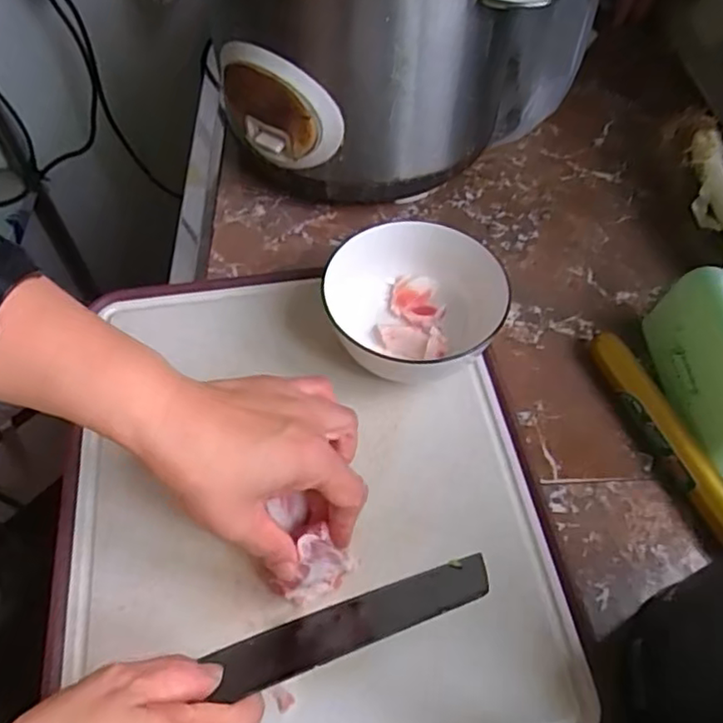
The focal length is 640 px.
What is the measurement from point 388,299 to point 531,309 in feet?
0.403

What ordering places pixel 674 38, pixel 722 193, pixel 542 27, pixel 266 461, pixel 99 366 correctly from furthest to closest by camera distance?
pixel 674 38
pixel 542 27
pixel 722 193
pixel 266 461
pixel 99 366

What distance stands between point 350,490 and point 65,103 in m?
0.845

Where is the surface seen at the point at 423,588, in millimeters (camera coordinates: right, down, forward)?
(36, 130, 367)

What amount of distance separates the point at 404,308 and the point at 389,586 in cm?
20.1

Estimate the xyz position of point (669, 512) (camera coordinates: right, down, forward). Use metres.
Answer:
(0.203, 0.100, 0.419)

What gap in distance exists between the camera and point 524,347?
1.637 ft

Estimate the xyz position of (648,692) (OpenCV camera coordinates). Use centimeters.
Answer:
(15.2, 17.6, 33.9)

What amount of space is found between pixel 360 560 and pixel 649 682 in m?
0.168

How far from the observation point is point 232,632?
36.8 centimetres

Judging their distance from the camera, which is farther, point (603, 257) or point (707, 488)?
point (603, 257)

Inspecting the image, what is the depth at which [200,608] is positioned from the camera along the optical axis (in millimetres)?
376

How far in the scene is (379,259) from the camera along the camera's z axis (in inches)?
18.45

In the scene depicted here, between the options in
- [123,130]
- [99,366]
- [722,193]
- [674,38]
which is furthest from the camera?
[123,130]

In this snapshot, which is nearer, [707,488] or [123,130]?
[707,488]

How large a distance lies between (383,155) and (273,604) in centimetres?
34.7

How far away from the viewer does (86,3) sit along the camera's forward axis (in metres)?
0.797

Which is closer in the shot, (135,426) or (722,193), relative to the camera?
(135,426)

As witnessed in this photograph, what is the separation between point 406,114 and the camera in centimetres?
49.3

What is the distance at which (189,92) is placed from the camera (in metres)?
0.853

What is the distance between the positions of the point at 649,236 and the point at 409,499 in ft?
1.125

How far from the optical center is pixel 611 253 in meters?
0.552

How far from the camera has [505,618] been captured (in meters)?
0.367
